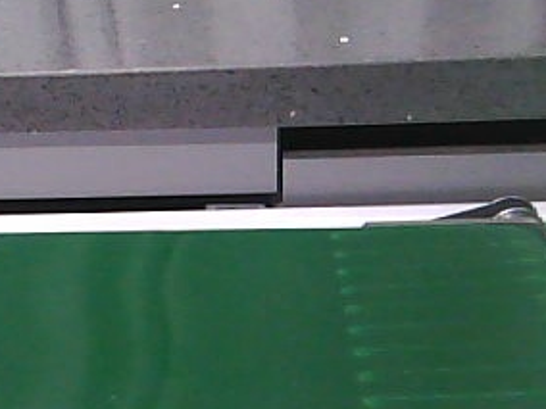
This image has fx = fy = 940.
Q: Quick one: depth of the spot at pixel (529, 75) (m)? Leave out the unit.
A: 0.567
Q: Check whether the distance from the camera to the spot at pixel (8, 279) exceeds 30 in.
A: no
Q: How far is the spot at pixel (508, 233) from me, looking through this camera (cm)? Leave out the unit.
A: 41.7
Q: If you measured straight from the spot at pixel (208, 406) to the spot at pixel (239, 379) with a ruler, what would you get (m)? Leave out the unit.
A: 0.019
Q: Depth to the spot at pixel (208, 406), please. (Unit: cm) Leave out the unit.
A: 30.7
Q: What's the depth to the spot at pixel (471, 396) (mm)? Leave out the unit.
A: 310
